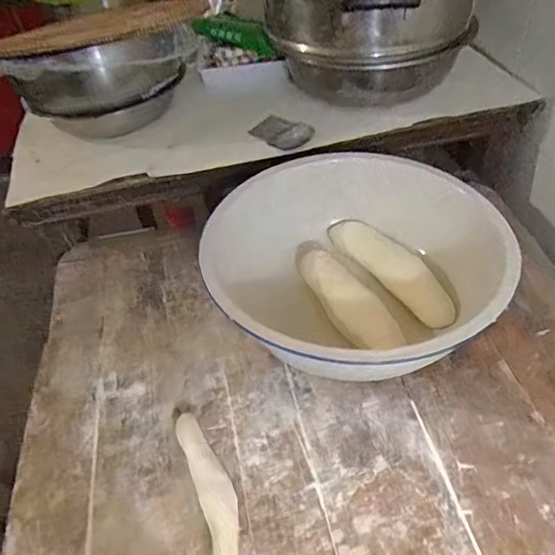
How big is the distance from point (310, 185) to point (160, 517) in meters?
0.481

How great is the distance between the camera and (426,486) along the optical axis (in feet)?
1.730

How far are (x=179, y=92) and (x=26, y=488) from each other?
64.2cm

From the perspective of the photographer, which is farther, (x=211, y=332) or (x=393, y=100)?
(x=393, y=100)

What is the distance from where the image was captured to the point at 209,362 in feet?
2.151

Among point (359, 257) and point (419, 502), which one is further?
point (359, 257)

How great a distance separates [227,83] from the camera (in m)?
0.944

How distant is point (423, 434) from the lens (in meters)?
0.566

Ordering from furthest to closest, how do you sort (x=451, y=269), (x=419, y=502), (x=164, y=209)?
(x=164, y=209), (x=451, y=269), (x=419, y=502)

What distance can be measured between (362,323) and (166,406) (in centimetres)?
29.0

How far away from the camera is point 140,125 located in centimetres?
84.1

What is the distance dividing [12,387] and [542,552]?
0.971 m

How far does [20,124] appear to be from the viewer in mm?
824

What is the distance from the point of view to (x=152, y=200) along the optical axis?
80.6cm

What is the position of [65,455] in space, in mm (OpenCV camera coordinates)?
(-249, 210, 580)

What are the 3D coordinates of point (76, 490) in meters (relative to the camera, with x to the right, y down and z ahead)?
(-0.227, 0.240, 0.554)

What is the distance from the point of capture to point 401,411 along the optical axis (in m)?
0.589

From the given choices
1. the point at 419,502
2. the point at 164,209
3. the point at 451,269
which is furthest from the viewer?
the point at 164,209

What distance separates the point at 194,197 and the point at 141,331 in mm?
238

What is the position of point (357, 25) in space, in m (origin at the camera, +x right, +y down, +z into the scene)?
(0.113, -0.356, 0.696)

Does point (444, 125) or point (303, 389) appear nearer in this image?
point (303, 389)

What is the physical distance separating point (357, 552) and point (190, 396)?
271mm

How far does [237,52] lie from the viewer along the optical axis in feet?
3.035
